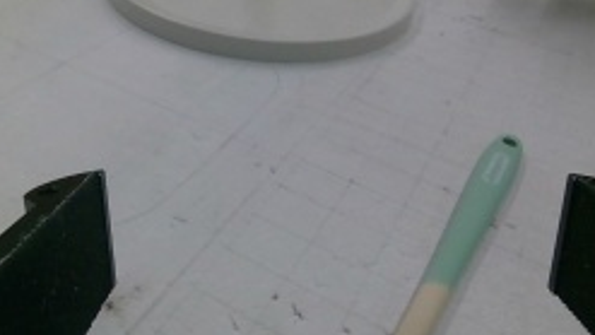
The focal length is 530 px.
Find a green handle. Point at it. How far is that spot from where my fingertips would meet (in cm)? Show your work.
Where the fingertips would meet: at (324, 206), depth ≈ 11.4 cm
Green handle: at (490, 181), depth ≈ 23.1 cm
Ahead = object depth - fingertip depth = 23.1 - 11.4 = 11.7 cm
Right of the fingertips ≈ 8.3 cm
Down from the fingertips ≈ -0.3 cm
Straight-line distance = sqrt(ahead^2 + right^2 + down^2) = sqrt(11.7^2 + 8.3^2 + (-0.3)^2) = 14.3 cm
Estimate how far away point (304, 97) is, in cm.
26.5
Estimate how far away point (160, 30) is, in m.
0.290
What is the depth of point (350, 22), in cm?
31.2
